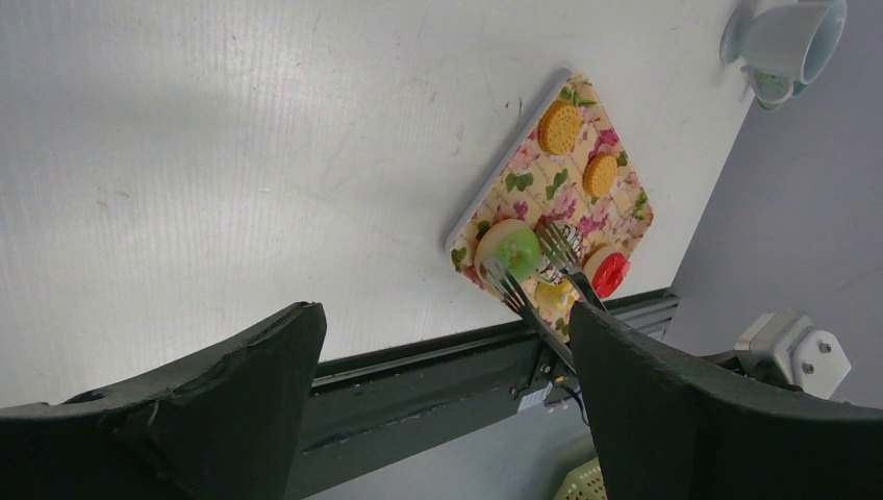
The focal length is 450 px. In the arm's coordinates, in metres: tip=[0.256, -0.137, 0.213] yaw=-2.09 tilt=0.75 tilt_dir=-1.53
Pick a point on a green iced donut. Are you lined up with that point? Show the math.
Green iced donut: pixel (510, 244)
Where the gripper would land if it went straight down: (254, 166)
Error right in the image ~ 0.200 m
Error up in the image ~ -0.104 m
Image right, in the arm's axes = (cos(yaw), sin(yaw)) = (cos(-2.09), sin(-2.09)) = (-0.496, -0.868)
Image up, in the arm's axes = (-sin(yaw), cos(yaw)) = (0.868, -0.496)
Move = error right * image right + error up * image up = 0.200 * (-0.496, -0.868) + (-0.104) * (0.868, -0.496) = (-0.189, -0.122) m
New position = tip + move = (0.256, -0.137) + (-0.189, -0.122) = (0.067, -0.259) m
Length of the move = sqrt((-0.189)**2 + (-0.122)**2) = 0.225 m
Lined up (within 0.02 m)? 0.225 >= 0.02, so no
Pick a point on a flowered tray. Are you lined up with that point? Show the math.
Flowered tray: pixel (531, 192)
Where the gripper would land if it went straight down: (254, 166)
Error right in the image ~ 0.252 m
Error up in the image ~ -0.074 m
Image right, in the arm's axes = (cos(yaw), sin(yaw)) = (cos(-2.09), sin(-2.09)) = (-0.496, -0.868)
Image up, in the arm's axes = (-sin(yaw), cos(yaw)) = (0.868, -0.496)
Move = error right * image right + error up * image up = 0.252 * (-0.496, -0.868) + (-0.074) * (0.868, -0.496) = (-0.189, -0.182) m
New position = tip + move = (0.256, -0.137) + (-0.189, -0.182) = (0.067, -0.319) m
Length of the move = sqrt((-0.189)**2 + (-0.182)**2) = 0.262 m
Lined up (within 0.02 m)? 0.262 >= 0.02, so no
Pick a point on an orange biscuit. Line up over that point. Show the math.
Orange biscuit: pixel (562, 120)
Where the gripper would land if it went straight down: (254, 166)
Error right in the image ~ 0.271 m
Error up in the image ~ -0.004 m
Image right, in the arm's axes = (cos(yaw), sin(yaw)) = (cos(-2.09), sin(-2.09)) = (-0.496, -0.868)
Image up, in the arm's axes = (-sin(yaw), cos(yaw)) = (0.868, -0.496)
Move = error right * image right + error up * image up = 0.271 * (-0.496, -0.868) + (-0.004) * (0.868, -0.496) = (-0.138, -0.233) m
New position = tip + move = (0.256, -0.137) + (-0.138, -0.233) = (0.118, -0.370) m
Length of the move = sqrt((-0.138)**2 + (-0.233)**2) = 0.271 m
Lined up to begin with (within 0.02 m)? 0.271 >= 0.02, so no
